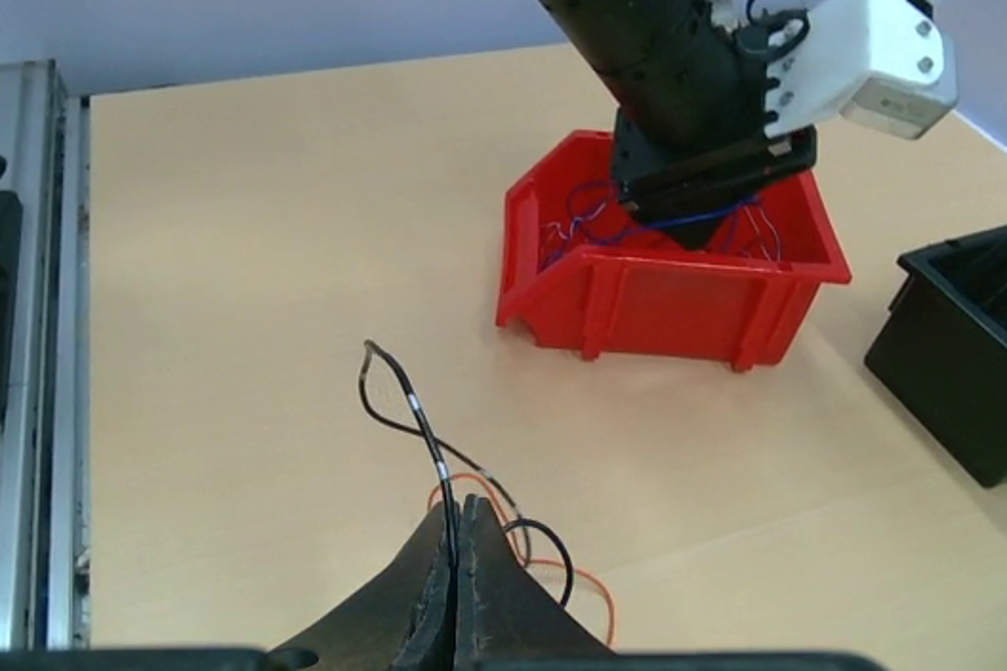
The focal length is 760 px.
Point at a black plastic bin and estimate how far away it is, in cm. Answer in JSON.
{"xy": [985, 347], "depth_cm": 36.4}
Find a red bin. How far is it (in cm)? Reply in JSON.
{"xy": [594, 281], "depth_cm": 38.6}
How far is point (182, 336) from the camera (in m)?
0.436
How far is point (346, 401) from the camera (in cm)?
41.3
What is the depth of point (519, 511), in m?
0.374
